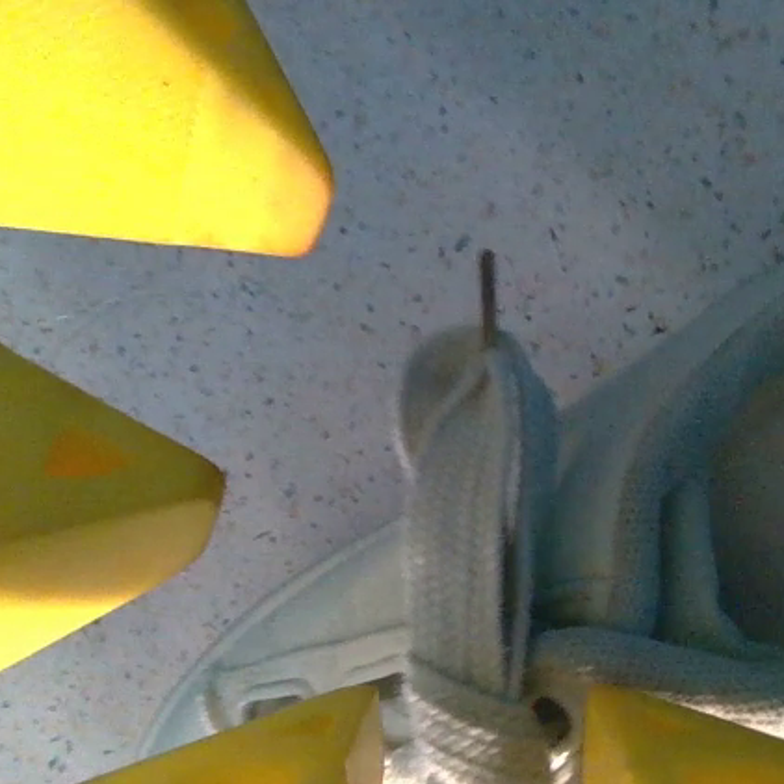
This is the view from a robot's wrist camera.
depth of the knot
In mm, please. Format: JSON
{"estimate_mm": 96}
How far up or down in the gripper frame must the TCP shift to be aligned with the knot (mm)? Format: JSON Use signs: + is down.
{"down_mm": 5}
